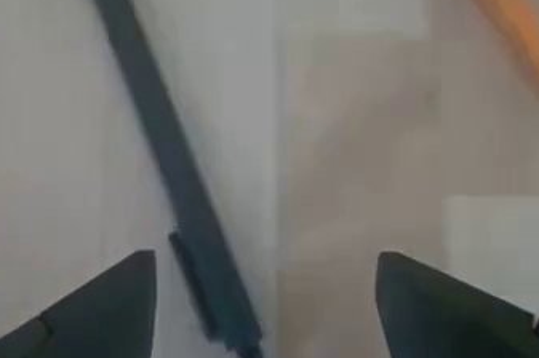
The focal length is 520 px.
Which way must the pencil seen at column 531, row 40 move to reach the pen seen at column 165, row 152, left or right? -> left
Hey, in this wrist-cam shot, is the pencil seen at column 531, row 40 down or up from the pen seen at column 165, row 152? -> up
